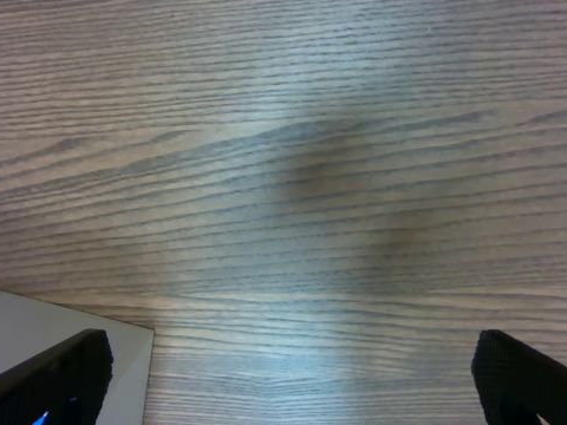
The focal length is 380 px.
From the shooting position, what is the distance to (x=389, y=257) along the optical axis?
10.28 inches

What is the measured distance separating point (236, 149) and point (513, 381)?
206 millimetres

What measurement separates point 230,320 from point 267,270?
1.99 inches

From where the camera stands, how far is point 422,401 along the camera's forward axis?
289 mm

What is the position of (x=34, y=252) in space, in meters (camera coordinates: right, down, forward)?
(-0.190, 0.030, 0.292)

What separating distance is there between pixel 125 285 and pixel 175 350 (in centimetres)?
6.4

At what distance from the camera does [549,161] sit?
9.16 inches

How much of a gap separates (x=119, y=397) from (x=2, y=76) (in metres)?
0.231

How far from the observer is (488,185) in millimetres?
241

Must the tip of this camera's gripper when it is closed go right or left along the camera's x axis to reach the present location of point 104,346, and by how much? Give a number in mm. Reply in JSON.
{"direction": "left", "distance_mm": 45}

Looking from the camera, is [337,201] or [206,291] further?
[206,291]

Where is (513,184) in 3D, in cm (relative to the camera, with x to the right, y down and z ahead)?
(14.5, -1.8, 23.9)

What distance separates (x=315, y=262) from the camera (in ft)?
0.880

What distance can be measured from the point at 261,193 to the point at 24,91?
0.175m

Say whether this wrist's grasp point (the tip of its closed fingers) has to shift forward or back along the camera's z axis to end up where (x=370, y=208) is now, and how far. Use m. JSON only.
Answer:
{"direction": "forward", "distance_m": 0.159}

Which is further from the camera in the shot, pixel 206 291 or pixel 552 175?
pixel 206 291

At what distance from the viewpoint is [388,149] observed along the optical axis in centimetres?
24.2

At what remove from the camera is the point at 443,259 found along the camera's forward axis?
0.843 ft

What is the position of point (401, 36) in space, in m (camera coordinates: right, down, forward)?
(0.069, -0.104, 0.223)

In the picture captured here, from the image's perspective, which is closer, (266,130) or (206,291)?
(266,130)

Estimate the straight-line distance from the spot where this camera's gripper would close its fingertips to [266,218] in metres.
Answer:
0.172

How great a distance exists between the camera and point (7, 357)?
0.773 ft

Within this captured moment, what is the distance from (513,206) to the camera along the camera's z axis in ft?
0.796

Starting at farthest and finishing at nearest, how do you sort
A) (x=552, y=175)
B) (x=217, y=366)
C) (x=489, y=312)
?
1. (x=217, y=366)
2. (x=489, y=312)
3. (x=552, y=175)

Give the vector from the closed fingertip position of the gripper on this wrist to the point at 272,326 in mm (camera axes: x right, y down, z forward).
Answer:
(-9, 50, 191)

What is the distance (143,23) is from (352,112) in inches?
5.59

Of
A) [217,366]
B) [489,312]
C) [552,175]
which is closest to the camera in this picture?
[552,175]
